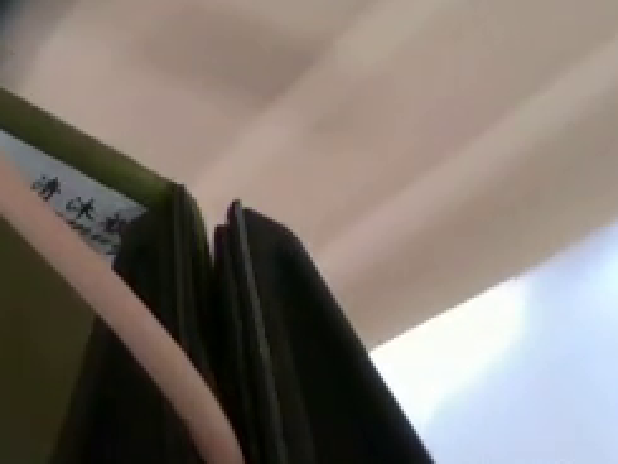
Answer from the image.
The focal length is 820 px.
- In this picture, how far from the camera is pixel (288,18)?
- about 24.4 inches
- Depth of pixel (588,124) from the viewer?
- about 30.6 inches
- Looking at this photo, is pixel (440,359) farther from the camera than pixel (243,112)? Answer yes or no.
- yes
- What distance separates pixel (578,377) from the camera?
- about 33.4 inches
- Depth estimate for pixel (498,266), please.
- about 35.3 inches
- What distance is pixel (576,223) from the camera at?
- about 33.3 inches
